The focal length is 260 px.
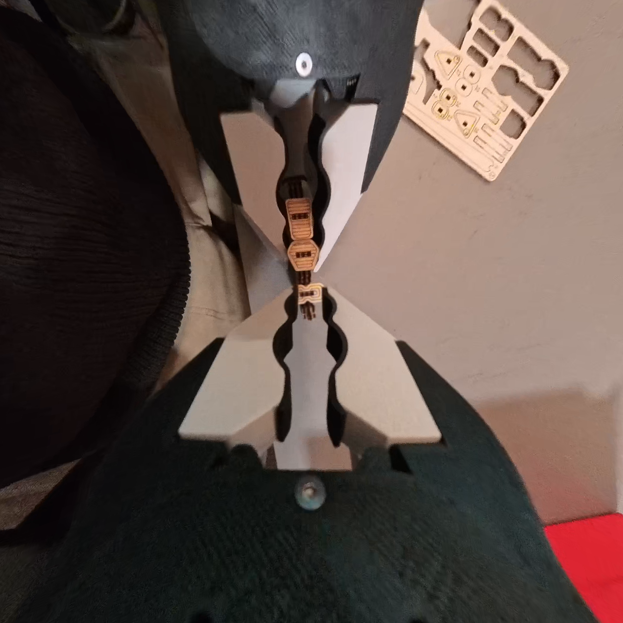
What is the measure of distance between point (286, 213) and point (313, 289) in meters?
0.05

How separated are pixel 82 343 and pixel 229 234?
0.20 m

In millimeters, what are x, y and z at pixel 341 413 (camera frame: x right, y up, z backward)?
(8, -28, -71)

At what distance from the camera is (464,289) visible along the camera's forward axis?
21.3 centimetres

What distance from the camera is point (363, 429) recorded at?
6.7 centimetres

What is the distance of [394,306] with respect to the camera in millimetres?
211

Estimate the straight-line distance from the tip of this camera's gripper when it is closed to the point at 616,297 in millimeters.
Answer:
269

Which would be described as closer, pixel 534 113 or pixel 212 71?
pixel 212 71

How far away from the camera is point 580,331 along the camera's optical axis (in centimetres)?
22.6

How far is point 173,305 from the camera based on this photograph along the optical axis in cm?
23.8

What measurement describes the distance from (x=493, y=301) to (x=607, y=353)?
0.400 ft

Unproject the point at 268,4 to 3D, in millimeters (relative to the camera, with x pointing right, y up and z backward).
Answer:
(-13, 94, -80)

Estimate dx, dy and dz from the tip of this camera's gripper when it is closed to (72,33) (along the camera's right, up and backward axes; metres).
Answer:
(-0.223, 0.244, -0.091)

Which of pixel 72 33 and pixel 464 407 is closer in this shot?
pixel 464 407

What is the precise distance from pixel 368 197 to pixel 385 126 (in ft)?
0.25

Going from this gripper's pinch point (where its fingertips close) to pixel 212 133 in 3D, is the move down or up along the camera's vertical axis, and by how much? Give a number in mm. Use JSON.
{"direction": "up", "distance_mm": 58}

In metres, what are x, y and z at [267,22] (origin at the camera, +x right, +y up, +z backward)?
(-0.014, 0.092, -0.083)

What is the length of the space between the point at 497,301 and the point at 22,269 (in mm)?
315

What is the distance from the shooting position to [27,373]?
15.6 centimetres

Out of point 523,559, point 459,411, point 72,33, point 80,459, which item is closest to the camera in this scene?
point 523,559

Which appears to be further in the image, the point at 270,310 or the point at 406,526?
the point at 270,310

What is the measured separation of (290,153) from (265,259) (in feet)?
0.25

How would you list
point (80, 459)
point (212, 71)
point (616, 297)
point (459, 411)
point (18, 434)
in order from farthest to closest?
point (80, 459) → point (616, 297) → point (18, 434) → point (212, 71) → point (459, 411)

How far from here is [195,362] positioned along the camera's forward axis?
0.08 m

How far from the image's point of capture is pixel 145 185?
0.21 m

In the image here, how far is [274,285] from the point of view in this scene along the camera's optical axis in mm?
201

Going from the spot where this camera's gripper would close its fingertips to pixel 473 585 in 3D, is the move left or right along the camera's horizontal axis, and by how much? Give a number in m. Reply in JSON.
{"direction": "right", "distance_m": 0.025}
